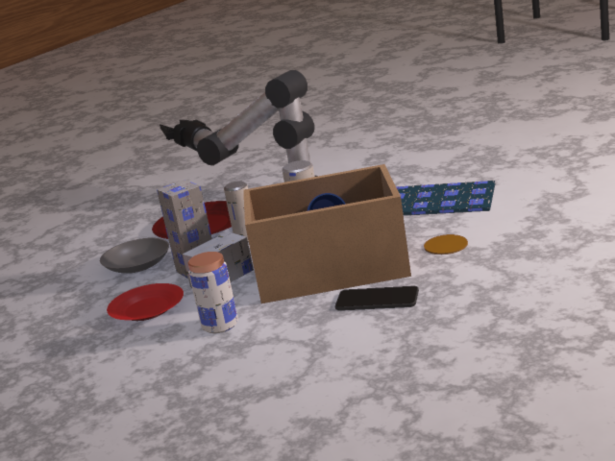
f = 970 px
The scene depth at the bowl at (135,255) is 2.22 meters.
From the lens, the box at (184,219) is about 2.01 meters away.
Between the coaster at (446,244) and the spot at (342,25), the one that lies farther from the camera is the spot at (342,25).
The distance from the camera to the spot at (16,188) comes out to 2.88 meters.
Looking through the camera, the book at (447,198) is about 2.23 meters away.
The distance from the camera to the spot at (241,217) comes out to 2.17 meters.
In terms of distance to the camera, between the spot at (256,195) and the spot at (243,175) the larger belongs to the spot at (243,175).
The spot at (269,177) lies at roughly 2.60 meters from the camera.
